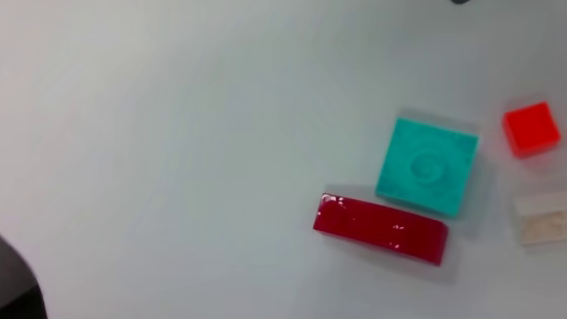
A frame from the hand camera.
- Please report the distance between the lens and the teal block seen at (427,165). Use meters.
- 0.239 m
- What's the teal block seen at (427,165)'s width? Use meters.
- 0.032 m
